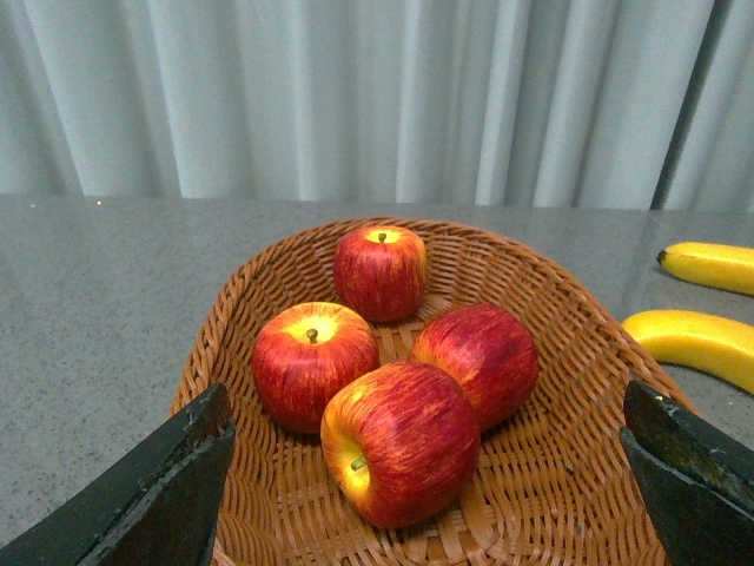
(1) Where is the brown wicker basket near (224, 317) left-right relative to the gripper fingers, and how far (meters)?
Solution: left by 0.099 m
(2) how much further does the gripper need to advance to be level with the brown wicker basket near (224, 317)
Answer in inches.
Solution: approximately 6.1 in
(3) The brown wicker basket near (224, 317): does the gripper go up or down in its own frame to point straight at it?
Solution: down
